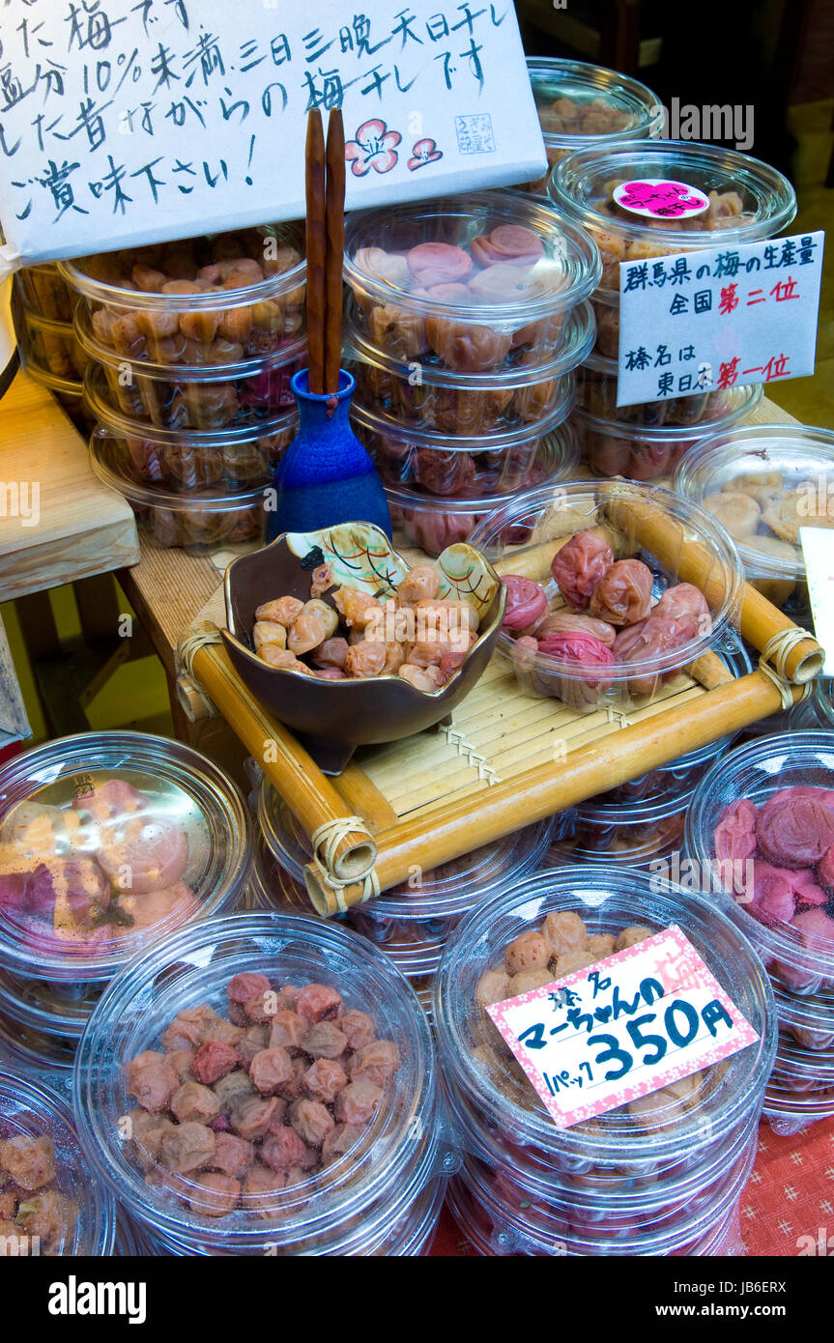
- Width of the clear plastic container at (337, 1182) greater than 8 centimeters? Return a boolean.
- true
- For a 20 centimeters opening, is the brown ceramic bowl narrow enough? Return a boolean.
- true
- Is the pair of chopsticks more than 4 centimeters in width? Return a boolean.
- false
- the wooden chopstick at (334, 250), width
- around 0.7 centimeters
